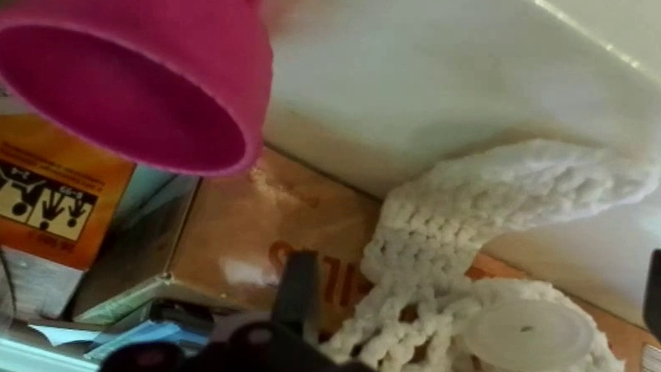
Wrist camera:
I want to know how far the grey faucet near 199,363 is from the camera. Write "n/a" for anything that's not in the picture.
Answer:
n/a
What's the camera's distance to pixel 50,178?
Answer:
Around 0.213 meters.
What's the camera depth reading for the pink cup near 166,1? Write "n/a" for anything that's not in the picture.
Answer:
About 0.118 meters.
